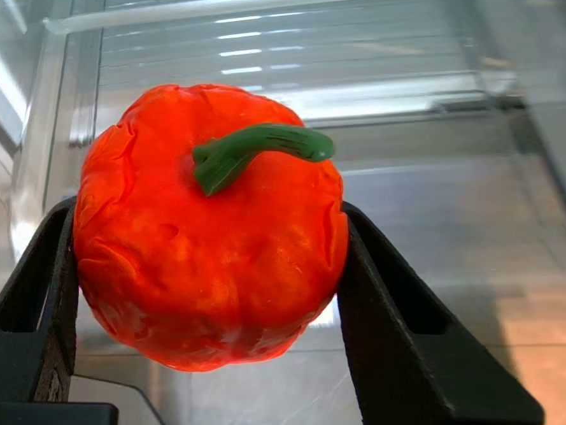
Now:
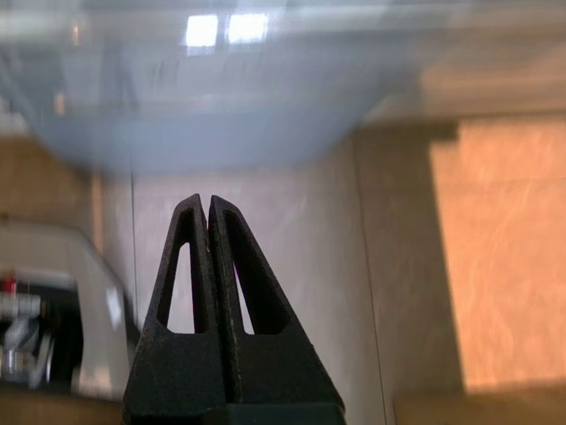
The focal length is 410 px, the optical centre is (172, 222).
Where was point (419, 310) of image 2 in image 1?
out of view
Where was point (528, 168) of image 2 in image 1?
out of view
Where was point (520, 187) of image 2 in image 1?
out of view
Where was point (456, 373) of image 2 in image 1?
out of view
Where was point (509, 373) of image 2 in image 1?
out of view
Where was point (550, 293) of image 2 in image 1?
out of view
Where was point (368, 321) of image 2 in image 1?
out of view
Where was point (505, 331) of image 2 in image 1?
out of view
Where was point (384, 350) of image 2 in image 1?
out of view
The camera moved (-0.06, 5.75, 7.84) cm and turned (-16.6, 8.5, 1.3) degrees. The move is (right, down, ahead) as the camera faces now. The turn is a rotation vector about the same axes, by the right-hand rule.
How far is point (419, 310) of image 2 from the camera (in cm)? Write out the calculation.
In image 1: out of view, so can't triangulate
Depth by eye ~ 105.2 cm
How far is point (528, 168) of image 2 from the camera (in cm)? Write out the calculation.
In image 1: out of view, so can't triangulate
Depth by eye ~ 106.5 cm
